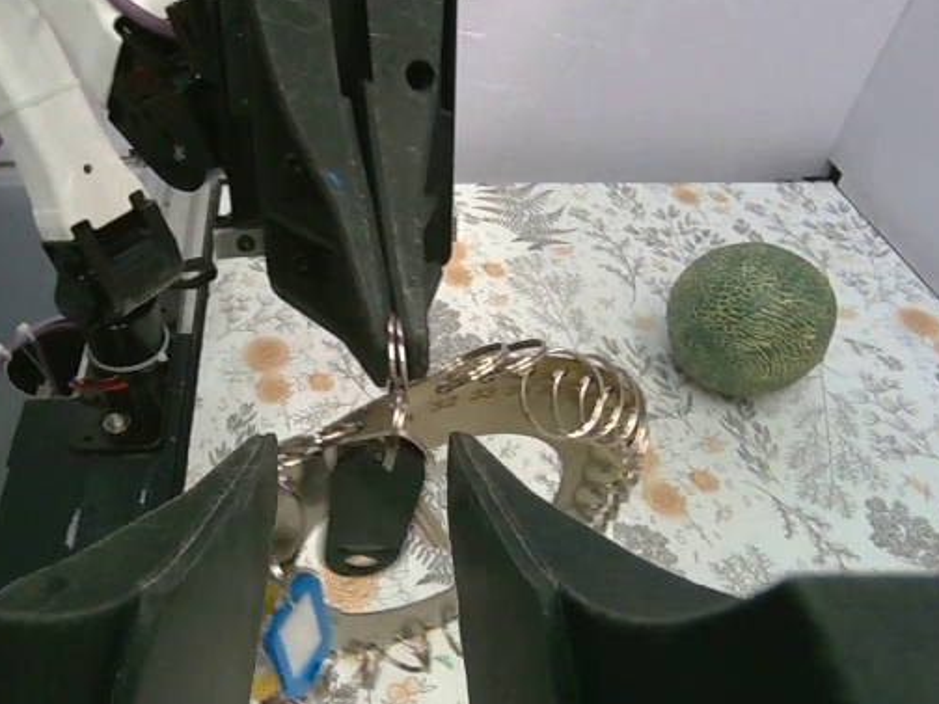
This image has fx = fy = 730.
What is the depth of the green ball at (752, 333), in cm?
55.9
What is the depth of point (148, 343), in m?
0.570
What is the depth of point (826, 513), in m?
0.528
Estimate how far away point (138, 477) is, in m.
0.531
